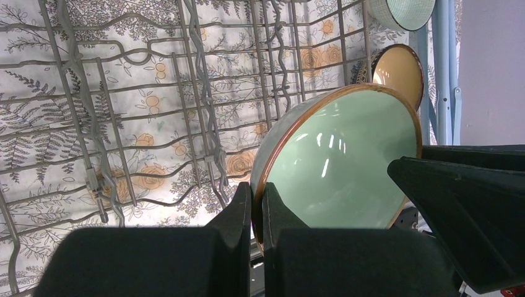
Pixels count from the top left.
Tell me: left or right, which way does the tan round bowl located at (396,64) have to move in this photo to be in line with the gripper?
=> left
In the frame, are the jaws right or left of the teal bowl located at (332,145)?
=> left
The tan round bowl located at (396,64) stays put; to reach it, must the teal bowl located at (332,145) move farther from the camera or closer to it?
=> farther
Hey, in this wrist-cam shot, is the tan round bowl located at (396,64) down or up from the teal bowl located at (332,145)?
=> up
